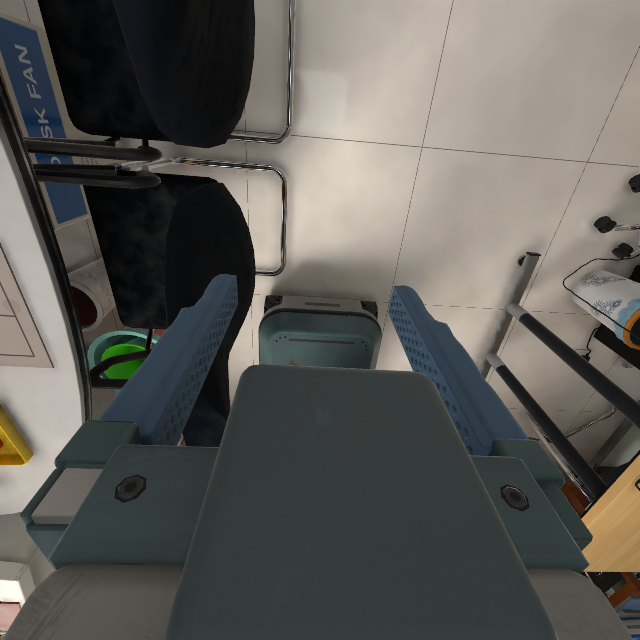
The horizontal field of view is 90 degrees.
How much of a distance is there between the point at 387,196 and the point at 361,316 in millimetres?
452

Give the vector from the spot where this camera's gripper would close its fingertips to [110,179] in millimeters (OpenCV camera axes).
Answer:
(-328, -208, 331)

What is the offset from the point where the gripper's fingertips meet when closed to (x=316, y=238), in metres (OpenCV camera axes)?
(-0.011, -0.305, 1.070)

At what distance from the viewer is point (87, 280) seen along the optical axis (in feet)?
3.416

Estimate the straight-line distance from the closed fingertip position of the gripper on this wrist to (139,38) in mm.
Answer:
181

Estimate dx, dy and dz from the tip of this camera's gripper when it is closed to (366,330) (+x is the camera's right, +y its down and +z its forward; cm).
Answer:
(17.6, 5.3, 101.2)

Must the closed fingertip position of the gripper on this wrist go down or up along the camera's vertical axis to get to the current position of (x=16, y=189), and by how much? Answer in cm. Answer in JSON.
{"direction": "up", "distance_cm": 15.6}

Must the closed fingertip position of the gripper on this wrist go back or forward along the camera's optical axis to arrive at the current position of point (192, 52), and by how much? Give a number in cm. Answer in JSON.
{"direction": "forward", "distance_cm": 12.5}

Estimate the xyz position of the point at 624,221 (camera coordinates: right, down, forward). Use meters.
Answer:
(1.185, -0.383, 1.233)

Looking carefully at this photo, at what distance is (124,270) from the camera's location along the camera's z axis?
0.789 meters

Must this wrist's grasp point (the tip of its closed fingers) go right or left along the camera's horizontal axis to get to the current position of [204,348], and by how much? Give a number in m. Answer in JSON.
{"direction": "left", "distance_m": 0.038}

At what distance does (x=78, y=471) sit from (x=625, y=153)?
1654 mm

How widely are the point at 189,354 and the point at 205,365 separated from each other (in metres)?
0.015

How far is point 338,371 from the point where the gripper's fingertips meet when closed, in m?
0.120

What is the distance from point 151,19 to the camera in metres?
0.175

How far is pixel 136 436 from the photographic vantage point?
0.243ft

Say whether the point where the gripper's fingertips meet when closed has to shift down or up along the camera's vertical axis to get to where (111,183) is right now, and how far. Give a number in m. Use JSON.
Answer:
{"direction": "up", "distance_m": 0.202}

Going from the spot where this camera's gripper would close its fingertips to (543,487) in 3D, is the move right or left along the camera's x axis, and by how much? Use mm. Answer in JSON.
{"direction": "right", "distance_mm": 53}

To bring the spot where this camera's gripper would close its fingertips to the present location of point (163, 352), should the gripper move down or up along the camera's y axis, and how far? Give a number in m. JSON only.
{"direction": "down", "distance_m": 0.024}

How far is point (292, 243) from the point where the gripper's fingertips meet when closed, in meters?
1.120
